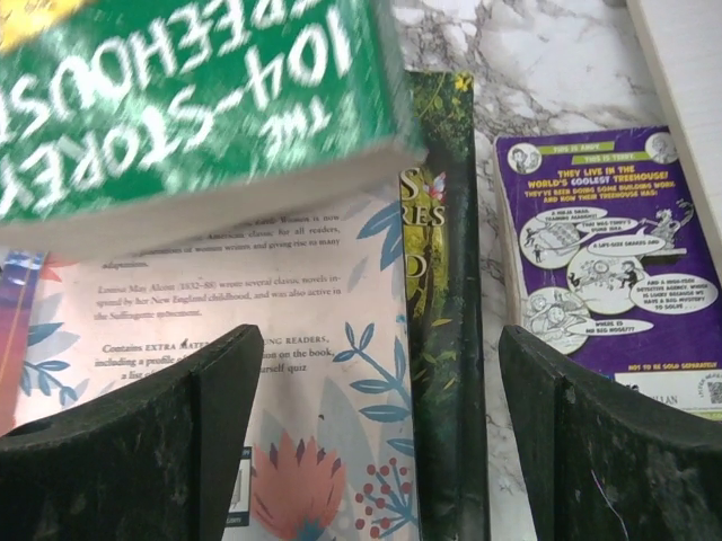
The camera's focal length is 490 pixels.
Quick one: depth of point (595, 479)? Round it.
8 centimetres

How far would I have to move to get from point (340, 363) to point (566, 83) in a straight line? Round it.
32 centimetres

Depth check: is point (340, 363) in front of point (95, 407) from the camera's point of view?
Nope

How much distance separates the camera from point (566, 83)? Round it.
37 centimetres

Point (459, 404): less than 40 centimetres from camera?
Yep

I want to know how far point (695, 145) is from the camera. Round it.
26 centimetres

